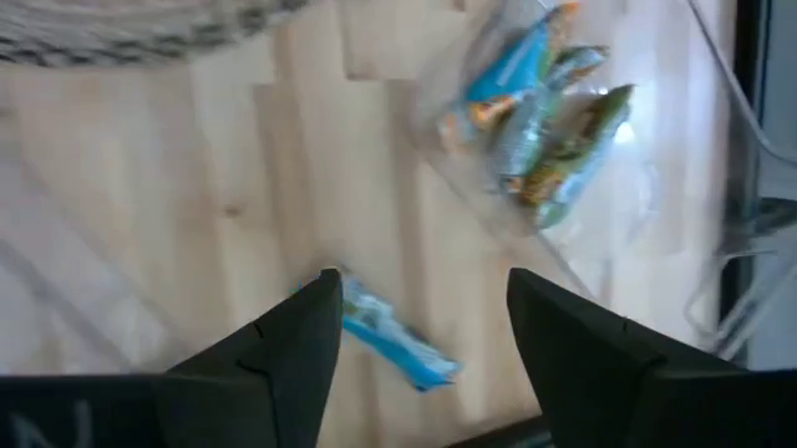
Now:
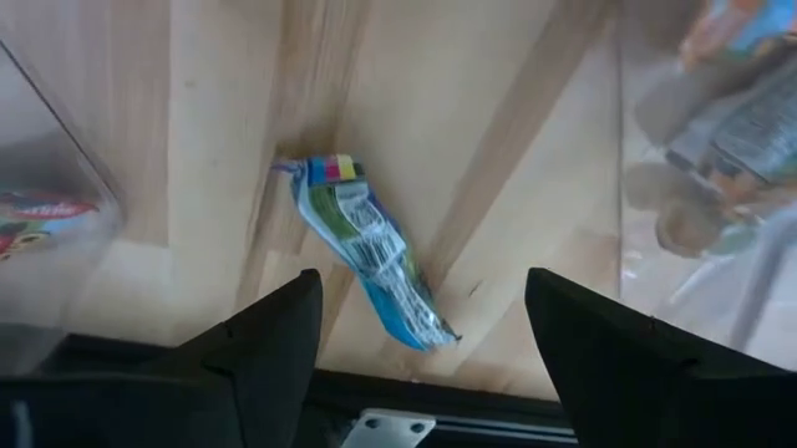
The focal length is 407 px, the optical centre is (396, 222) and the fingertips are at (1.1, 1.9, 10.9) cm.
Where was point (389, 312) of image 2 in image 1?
[406, 360]
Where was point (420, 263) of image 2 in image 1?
[405, 319]
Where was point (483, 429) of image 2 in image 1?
out of view
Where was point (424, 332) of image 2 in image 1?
[436, 365]
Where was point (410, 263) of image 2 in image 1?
[398, 320]
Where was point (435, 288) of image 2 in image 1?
[426, 335]
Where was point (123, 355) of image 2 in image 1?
out of view
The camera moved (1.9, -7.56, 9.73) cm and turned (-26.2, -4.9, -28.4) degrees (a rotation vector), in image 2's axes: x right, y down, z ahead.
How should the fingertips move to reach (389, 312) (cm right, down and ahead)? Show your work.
Match in image 1: (406, 360)
Lens distortion: small
Without the rotation = (406, 360) rotated by (26.2, 4.9, 28.4) degrees = (420, 173)
Parallax in y = 173 - 312 = -139 px
Pixels from centre = 173 - 222 = -49 px
Depth = (focal length * move down - pixels from centre * move ahead) / parallax = (407 * (-7.56) - (-49) * 9.73) / (-139) = (-3076.92 - (-476.77)) / (-139) = -2600.15 / (-139) = 18.7 cm
Right of the camera = (x - centre x) * depth / focal length = (389 - 396) * 18.7 / 407 = -0.3 cm
Down from the camera = (y - centre y) * depth / focal length = (312 - 222) * 18.7 / 407 = 4.1 cm
Offset = (right, down, depth) - fingertips = (-0.3, 4.1, 18.7) - (1.1, 1.9, 10.9) = (-1.4, 2.2, 7.8) cm
Between the fingers? no
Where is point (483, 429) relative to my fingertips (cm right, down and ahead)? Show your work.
Match in image 1: out of view, so can't triangulate
Depth ≈ 28.4 cm
Right of the camera ≈ 6.1 cm
Down from the camera ≈ 14.6 cm
Offset = (right, down, depth) - fingertips = (6.1, 14.6, 28.4) - (1.1, 1.9, 10.9) = (5.0, 12.7, 17.5) cm
Between the fingers? no
